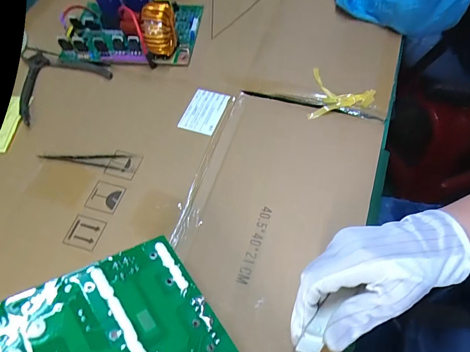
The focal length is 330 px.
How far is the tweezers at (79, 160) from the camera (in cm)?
42.2
